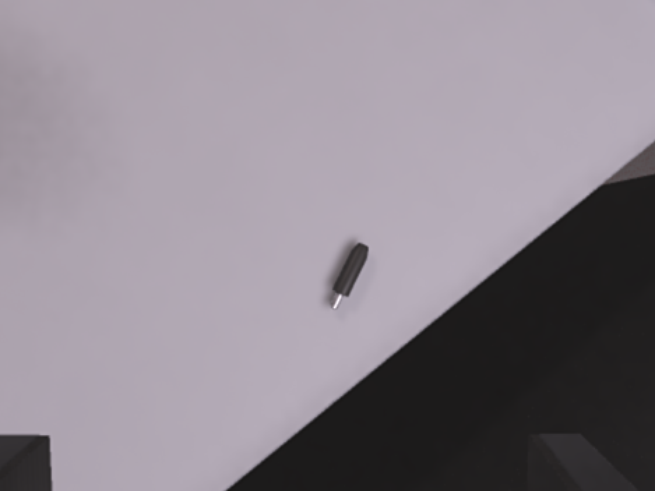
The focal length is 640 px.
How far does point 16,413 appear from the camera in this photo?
38.0 centimetres

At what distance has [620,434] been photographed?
1.362 ft

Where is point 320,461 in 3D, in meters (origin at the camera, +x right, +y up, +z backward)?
(-0.007, -0.239, -0.707)

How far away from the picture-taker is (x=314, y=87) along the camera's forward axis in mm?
423

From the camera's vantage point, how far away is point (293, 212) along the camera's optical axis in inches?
16.42

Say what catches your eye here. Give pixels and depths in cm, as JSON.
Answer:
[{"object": "plug", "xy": [349, 274], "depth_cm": 41.1}]

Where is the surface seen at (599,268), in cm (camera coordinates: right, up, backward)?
(29.3, -2.5, -67.6)

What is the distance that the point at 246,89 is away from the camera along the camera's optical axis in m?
0.414

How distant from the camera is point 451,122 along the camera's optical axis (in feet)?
1.447

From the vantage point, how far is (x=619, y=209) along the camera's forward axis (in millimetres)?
798

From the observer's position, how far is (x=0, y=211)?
383mm
